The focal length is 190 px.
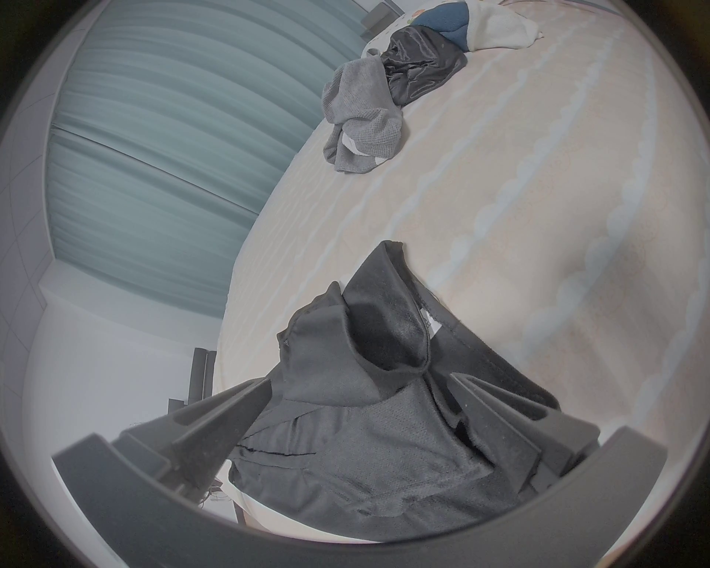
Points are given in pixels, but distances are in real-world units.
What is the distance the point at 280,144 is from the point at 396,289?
145.1cm

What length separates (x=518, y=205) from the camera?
0.10 meters

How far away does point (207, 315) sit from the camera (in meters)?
2.08

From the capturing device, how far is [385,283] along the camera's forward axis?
0.15 m

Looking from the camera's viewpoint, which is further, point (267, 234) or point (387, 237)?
point (267, 234)

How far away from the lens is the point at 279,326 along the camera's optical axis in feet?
1.05

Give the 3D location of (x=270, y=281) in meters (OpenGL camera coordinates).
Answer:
(-0.202, 0.008, -0.436)

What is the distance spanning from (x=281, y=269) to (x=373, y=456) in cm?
36.7

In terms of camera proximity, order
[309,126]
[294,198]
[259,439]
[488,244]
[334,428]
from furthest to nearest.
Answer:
[309,126] > [294,198] > [259,439] > [334,428] > [488,244]

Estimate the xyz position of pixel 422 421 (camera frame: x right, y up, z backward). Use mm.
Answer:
(42, -85, -100)

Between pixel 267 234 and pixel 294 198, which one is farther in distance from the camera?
pixel 267 234

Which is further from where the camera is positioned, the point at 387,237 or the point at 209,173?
the point at 209,173

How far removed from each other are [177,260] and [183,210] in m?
0.56

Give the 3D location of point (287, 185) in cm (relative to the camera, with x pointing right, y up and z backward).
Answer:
(-28.0, 41.1, -72.4)

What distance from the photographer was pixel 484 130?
13.2cm

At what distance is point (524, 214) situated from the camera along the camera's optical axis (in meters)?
0.10

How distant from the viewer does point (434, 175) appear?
16.6 centimetres

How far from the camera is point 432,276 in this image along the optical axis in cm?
14.1

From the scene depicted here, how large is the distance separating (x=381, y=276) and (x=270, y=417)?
0.842 ft

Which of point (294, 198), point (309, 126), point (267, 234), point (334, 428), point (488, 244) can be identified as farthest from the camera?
point (309, 126)

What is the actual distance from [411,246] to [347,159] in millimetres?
205

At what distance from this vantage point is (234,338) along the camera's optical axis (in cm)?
58.2

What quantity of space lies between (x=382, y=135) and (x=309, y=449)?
37.4 centimetres
